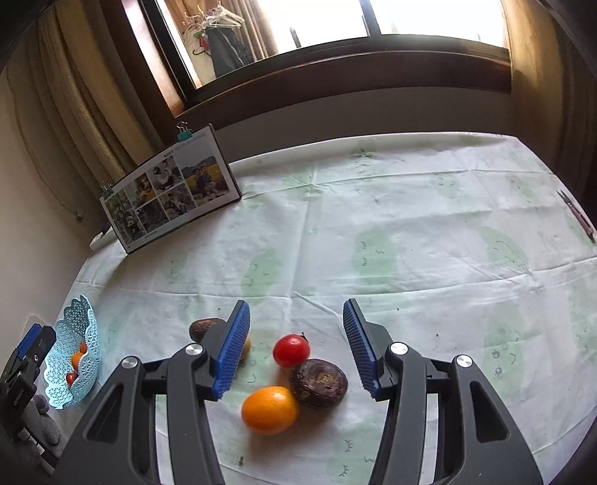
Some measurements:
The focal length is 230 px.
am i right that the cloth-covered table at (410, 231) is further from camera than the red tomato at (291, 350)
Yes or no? Yes
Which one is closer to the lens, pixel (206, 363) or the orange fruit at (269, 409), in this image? Pixel (206, 363)
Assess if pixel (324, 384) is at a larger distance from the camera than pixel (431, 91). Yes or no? No
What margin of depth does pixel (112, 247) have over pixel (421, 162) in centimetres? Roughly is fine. 17 centimetres
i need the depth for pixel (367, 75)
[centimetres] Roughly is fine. 49 centimetres
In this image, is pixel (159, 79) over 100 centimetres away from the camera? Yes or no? No
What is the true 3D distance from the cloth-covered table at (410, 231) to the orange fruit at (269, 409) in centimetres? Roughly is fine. 22 centimetres
